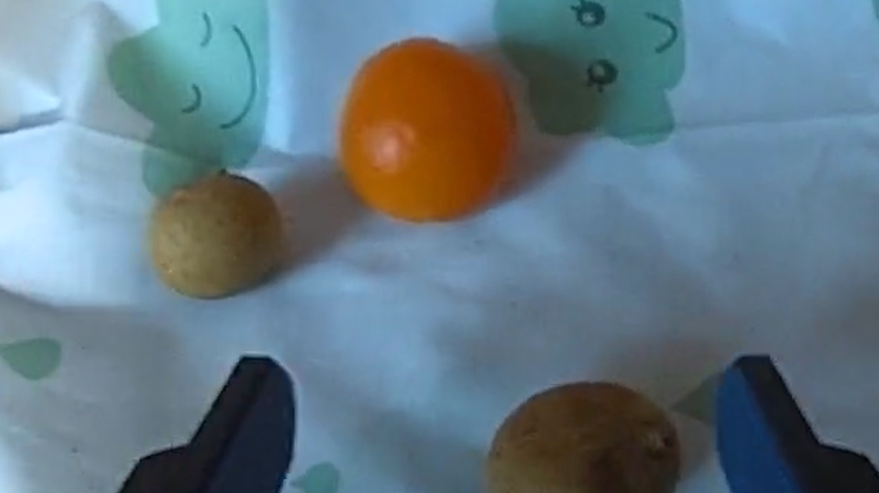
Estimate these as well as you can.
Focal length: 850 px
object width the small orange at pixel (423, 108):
3 centimeters.
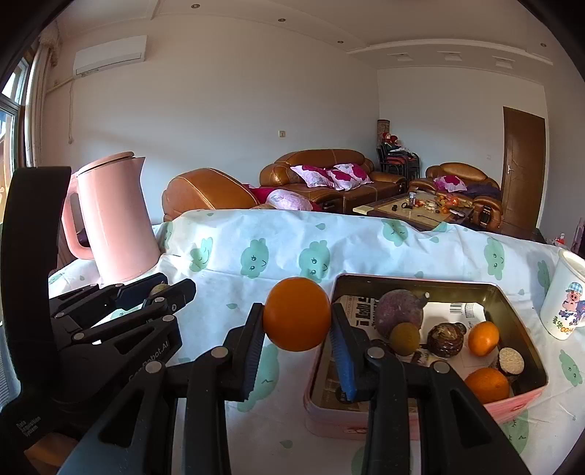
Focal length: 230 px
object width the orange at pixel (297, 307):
3 centimeters.
